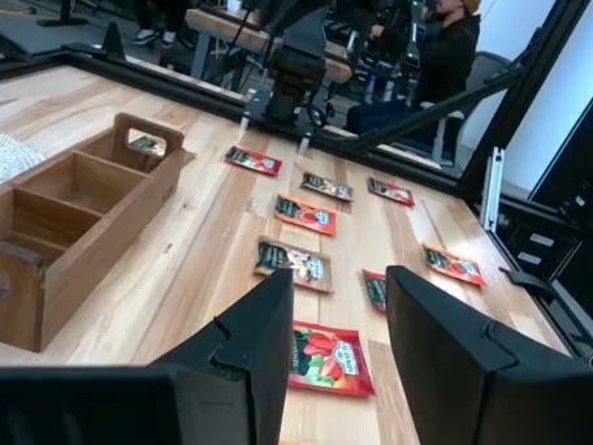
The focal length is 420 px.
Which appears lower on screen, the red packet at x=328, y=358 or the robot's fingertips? the red packet at x=328, y=358
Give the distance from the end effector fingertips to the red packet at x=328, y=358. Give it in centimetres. 22.0 centimetres
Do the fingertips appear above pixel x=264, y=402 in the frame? yes
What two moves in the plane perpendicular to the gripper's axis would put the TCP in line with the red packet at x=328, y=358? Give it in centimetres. right: 0.7 centimetres and down: 15.1 centimetres
